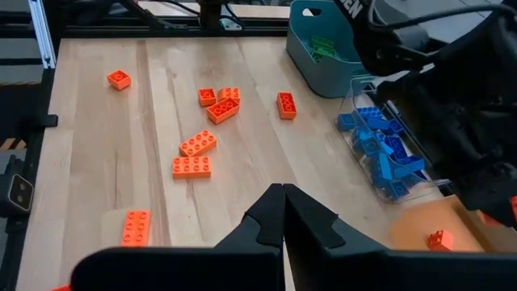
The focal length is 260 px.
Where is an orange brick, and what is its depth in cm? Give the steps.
Pixel: (191, 168)
Endpoints: (172, 168), (210, 167)
Span in the image = √((210 - 172)² + (168 - 167)²) = 38 px
True span ≈ 6.3 cm
Depth = focal length · true span / span in the image = 260 · 6.3 / 38 = 43.1 cm
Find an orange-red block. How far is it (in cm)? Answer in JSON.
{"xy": [284, 98], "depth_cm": 59.5}
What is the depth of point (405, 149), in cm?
55.2
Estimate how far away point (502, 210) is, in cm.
29.4
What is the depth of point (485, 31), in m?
0.243
